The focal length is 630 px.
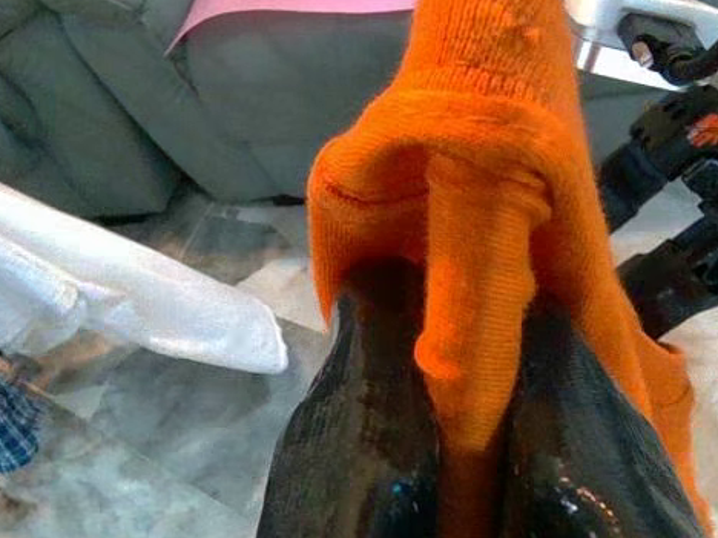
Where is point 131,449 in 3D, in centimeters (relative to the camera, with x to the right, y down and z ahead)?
(-36.1, 28.8, 101.4)

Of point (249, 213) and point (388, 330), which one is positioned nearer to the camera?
point (388, 330)

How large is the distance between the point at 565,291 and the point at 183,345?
76.7cm

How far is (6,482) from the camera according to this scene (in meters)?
1.053

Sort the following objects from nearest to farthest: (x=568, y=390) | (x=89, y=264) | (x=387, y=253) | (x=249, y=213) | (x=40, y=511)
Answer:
(x=568, y=390)
(x=387, y=253)
(x=89, y=264)
(x=40, y=511)
(x=249, y=213)

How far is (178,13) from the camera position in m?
0.921

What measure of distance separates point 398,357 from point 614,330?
0.117 feet

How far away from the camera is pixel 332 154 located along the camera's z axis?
0.262ft

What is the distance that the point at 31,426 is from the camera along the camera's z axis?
595 millimetres

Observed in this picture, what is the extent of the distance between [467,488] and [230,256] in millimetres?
1166

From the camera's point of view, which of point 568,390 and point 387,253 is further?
point 387,253

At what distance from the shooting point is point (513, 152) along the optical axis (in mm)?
62

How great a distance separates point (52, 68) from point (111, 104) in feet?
0.326

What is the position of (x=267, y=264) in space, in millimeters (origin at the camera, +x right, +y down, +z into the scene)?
(-168, -9, 1161)

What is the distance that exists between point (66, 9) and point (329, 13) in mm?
404

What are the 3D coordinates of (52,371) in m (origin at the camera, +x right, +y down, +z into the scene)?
(-0.557, 0.187, 1.169)

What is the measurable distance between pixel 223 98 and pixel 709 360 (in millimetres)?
811

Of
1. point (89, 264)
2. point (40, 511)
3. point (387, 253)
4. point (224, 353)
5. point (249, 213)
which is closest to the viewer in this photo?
point (387, 253)

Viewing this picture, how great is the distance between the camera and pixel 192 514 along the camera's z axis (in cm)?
91.6

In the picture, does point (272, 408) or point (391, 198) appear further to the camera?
point (272, 408)

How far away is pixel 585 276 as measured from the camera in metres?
0.075

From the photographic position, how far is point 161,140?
1116mm

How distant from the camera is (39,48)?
3.251 feet
